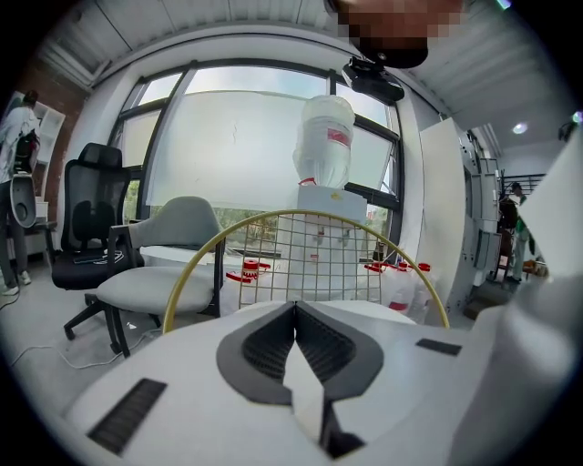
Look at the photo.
Q1. How far do you reckon the point at column 393, row 233 is from the point at column 397, row 156, in centimetres? Tell me briefly.
A1. Looks like 88.2 cm.

Q2. For the log: distance between the point at column 230, row 134 and the point at column 361, row 184, in centimetres? Answer in a sentence.
A2. I get 138.4 cm.

Q3. Which one is closer up, the point at column 361, row 184 or the point at column 230, row 134? Answer in a sentence.
A3. The closer one is the point at column 230, row 134.

Q4. In this image, which is closer: the point at column 307, row 258 or the point at column 232, row 133? Answer in a sentence.
A4. The point at column 307, row 258 is the nearer one.

Q5. does the camera sit more than 100 cm from the point at column 211, row 266
A5. no

Q6. The point at column 397, row 156: less than 200 cm from camera?
A6. yes

Q7. Report the depth value at the point at column 393, row 233. In centimetres, please. Answer in a sentence.
A7. I'd estimate 129.6 cm.

Q8. Give the 3D distance separating the point at column 232, row 133 and the point at column 307, row 258. In centimetres, please. Answer in a sentence.
A8. My estimate is 126.6 cm.

